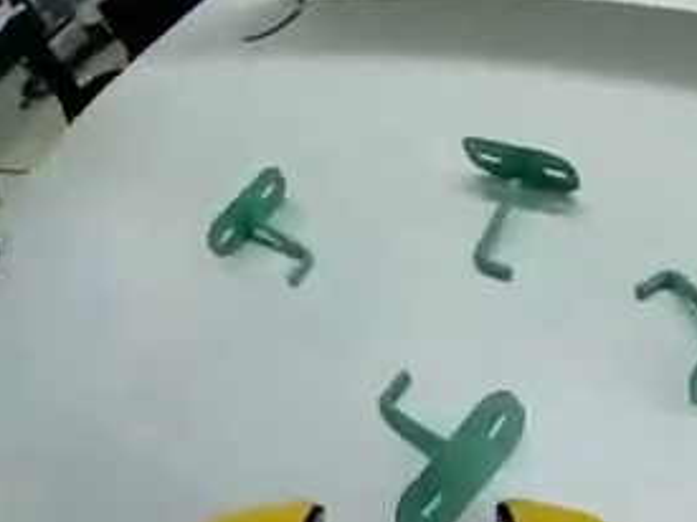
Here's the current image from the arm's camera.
Operator: Less than 10 centimeters from the camera: is that where the surface at x=313, y=214 is?
Robot: no
Operator: the depth at the surface at x=667, y=383? [centimeters] No need to be exact. Leave out the unit.
Robot: 13
Operator: How far into the scene is the surface at x=558, y=485, counting from the camera? [centimeters] No need to be exact. Leave out the unit.
Robot: 12
